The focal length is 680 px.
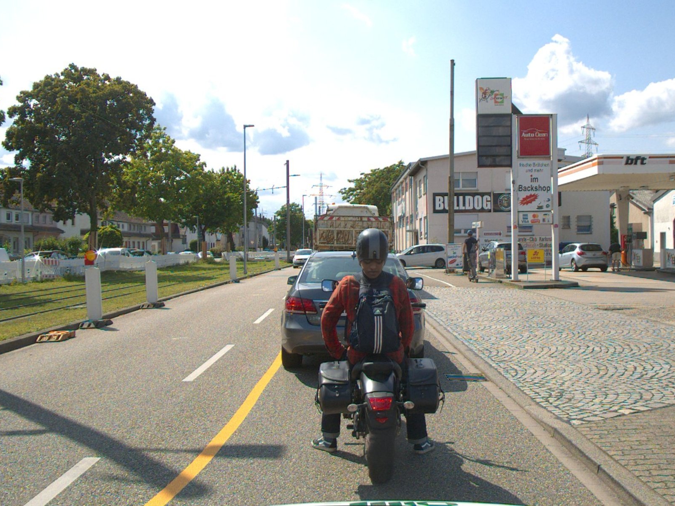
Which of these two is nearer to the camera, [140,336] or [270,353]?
[270,353]

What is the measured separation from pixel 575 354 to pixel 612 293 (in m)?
11.9

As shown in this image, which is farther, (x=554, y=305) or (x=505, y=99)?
(x=505, y=99)

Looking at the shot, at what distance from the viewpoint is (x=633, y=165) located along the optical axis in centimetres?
2805

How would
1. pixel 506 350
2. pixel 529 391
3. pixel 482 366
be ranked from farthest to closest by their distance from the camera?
pixel 506 350 > pixel 482 366 > pixel 529 391

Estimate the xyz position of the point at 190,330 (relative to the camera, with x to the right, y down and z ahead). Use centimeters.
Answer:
(-279, 141, 1309)

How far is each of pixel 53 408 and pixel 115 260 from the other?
38.6 metres

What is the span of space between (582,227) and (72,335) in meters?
53.7

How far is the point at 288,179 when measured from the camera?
7009 cm

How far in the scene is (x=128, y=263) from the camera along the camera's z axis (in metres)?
46.8

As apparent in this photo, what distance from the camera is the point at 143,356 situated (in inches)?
392

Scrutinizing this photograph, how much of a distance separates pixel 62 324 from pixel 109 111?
27.8 metres

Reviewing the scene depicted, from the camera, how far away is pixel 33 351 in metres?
11.3

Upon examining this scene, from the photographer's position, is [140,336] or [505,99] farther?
[505,99]

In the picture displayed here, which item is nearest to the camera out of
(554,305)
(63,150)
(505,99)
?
(554,305)

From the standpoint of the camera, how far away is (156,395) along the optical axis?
7.26 meters

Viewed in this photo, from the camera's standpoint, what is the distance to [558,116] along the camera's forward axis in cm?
2553

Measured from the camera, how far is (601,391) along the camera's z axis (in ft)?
23.1

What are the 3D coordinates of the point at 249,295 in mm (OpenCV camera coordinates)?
(-2799, 1298, 21905)

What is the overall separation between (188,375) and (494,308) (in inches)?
381

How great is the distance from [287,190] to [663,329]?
198 ft

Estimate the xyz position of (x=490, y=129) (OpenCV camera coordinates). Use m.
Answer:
(5.72, -4.41, 25.30)

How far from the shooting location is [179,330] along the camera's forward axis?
1323 centimetres
